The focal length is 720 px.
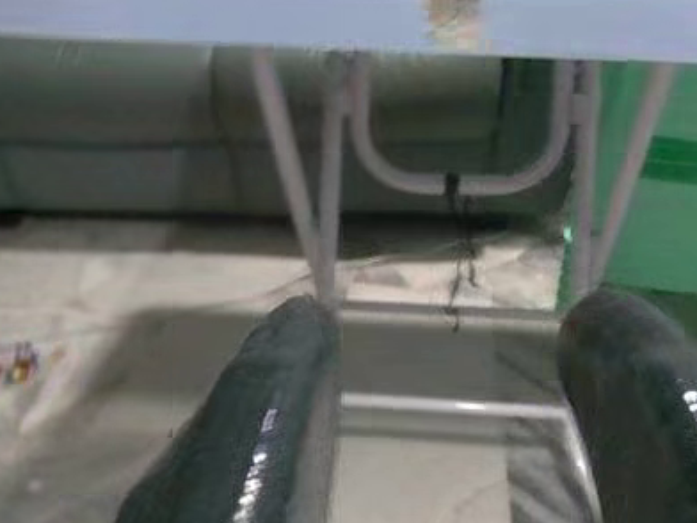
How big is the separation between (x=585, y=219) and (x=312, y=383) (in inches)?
33.23

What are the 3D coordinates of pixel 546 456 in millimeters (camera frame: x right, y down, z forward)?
(287, 281, 1009)

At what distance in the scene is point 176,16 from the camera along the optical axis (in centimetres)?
41.5

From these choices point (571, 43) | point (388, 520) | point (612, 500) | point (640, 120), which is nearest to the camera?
point (612, 500)

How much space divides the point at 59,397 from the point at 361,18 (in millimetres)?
984

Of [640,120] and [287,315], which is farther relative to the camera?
[640,120]

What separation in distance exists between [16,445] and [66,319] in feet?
1.01

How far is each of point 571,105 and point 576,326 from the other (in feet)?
2.68

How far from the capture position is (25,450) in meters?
1.09

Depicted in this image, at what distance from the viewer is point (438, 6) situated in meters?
0.38

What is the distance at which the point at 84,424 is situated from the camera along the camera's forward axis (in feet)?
3.70

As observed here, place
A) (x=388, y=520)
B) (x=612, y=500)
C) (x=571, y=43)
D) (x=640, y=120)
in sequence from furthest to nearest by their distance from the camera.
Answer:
(x=388, y=520)
(x=640, y=120)
(x=571, y=43)
(x=612, y=500)

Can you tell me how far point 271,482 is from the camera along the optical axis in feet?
0.20

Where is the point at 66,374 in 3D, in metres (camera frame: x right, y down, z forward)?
(-0.470, 0.190, 1.231)

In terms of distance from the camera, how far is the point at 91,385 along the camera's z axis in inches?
47.44

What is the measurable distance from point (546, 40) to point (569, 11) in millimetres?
18

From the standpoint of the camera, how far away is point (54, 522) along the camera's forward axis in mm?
978

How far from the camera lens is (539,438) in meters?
1.03

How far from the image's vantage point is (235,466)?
63 millimetres

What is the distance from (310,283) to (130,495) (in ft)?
4.41

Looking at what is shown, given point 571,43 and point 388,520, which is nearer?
point 571,43

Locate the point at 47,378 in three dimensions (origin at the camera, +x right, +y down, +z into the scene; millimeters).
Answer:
(-500, 195, 1226)

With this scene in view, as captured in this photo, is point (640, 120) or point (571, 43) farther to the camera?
point (640, 120)
